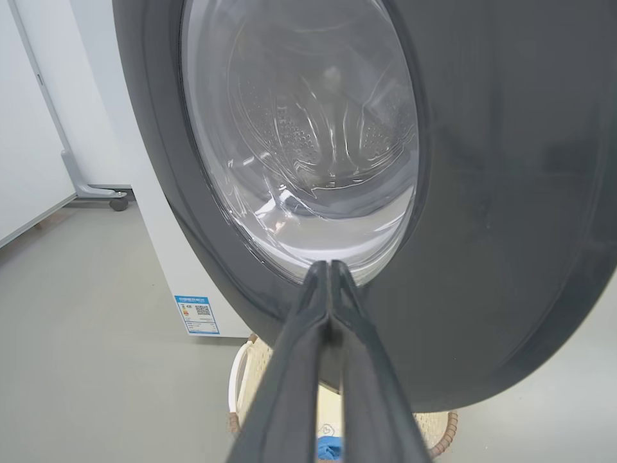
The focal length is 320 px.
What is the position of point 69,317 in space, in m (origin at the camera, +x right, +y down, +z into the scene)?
(-0.560, 0.201, 0.765)

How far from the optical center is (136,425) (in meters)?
0.545

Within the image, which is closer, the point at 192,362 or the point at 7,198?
the point at 192,362

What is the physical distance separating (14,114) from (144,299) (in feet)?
2.357

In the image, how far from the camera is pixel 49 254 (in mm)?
993

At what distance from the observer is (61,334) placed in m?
0.723

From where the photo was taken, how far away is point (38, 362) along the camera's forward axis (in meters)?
0.662

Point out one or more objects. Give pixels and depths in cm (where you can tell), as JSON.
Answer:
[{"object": "basket", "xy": [241, 379], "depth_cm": 46.8}, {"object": "door", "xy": [495, 192]}]

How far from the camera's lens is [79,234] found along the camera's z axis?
1.084 meters

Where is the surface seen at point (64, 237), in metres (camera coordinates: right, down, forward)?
(-0.798, 0.020, 1.067)

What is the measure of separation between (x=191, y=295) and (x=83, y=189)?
3.034ft

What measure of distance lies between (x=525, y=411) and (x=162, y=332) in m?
0.709

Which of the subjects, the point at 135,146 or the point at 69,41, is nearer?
the point at 135,146

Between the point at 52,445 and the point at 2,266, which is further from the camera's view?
the point at 2,266

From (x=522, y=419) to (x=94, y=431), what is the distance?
27.83 inches

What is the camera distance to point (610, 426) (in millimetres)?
469

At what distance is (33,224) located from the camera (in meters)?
1.048

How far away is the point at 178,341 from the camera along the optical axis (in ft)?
2.247
